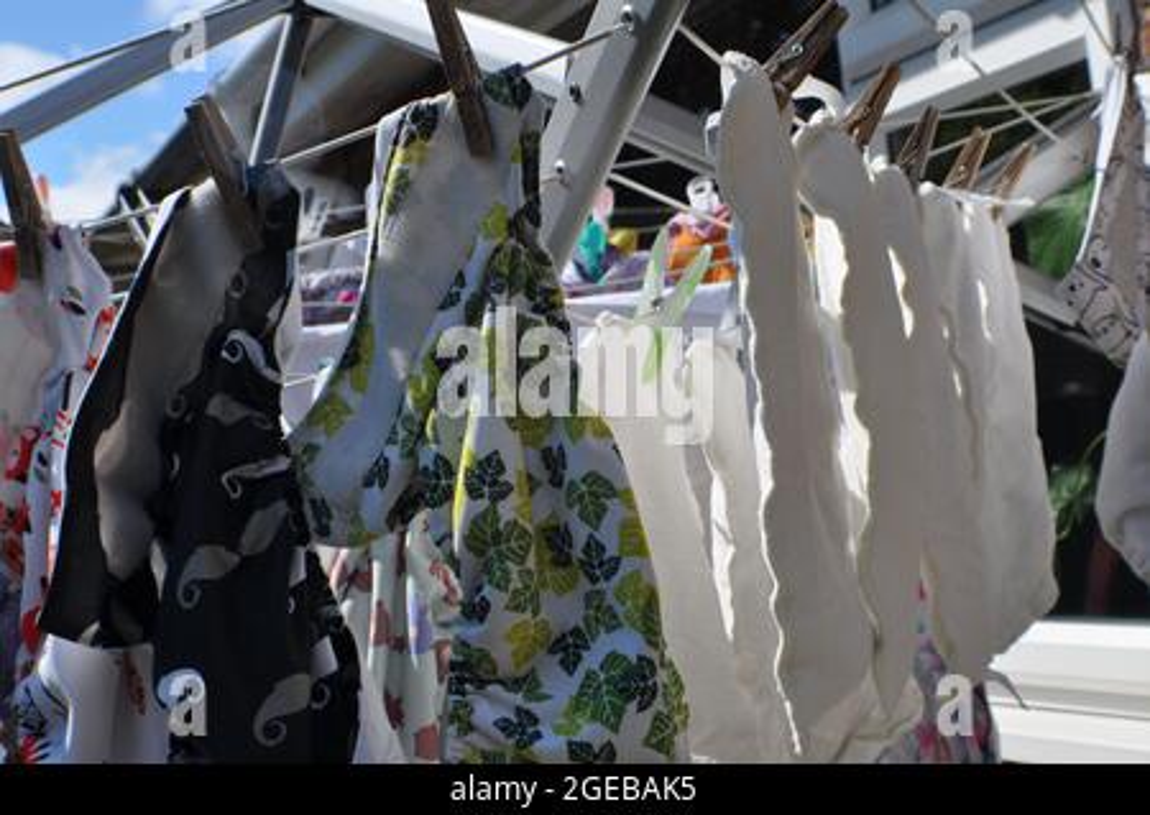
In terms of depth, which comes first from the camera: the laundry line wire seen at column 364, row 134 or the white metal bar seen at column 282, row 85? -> laundry line wire
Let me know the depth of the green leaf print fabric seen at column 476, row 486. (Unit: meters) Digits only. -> 0.742
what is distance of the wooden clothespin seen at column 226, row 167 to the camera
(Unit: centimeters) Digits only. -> 79.9
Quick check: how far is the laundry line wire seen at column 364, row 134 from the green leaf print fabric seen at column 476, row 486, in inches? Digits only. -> 7.0
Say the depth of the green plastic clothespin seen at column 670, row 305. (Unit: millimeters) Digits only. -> 985
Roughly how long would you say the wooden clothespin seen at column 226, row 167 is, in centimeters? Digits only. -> 6.9
